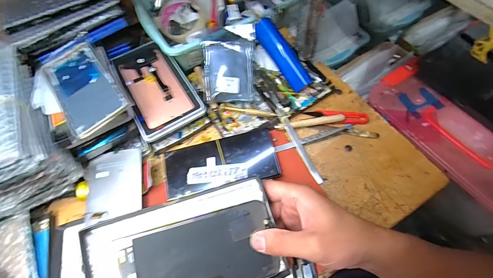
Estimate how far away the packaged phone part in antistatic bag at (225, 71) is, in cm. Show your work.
Edge pixels: (228, 41), (228, 102)
Actual span ≈ 10.2 cm
Span in pixels = 102 - 41 = 61 px
Focal length ≈ 260 px
Depth = focal length * actual span / span in pixels = 260 * 10.2 / 61 = 43.5 cm
